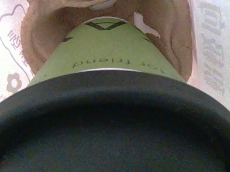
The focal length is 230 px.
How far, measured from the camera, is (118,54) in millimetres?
82

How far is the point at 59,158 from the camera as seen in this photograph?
54 millimetres

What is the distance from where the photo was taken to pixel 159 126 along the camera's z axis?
2.43 inches

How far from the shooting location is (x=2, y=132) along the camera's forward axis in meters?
0.06

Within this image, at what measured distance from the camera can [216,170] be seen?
0.06 metres

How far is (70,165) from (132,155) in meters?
0.01

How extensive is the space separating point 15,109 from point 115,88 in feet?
0.09

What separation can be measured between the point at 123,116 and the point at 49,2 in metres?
0.11

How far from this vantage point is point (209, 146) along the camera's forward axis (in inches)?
2.63

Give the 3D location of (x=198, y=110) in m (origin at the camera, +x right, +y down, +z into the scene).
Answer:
(0.022, 0.006, 0.061)

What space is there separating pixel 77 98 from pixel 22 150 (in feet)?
0.06

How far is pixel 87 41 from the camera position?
0.10 metres

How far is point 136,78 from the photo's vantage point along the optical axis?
0.203 ft

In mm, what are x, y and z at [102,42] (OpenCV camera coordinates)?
(-5, -18, 94)

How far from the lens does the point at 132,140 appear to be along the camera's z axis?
0.06m

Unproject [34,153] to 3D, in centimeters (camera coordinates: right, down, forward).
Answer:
(-2.0, 1.7, 5.7)
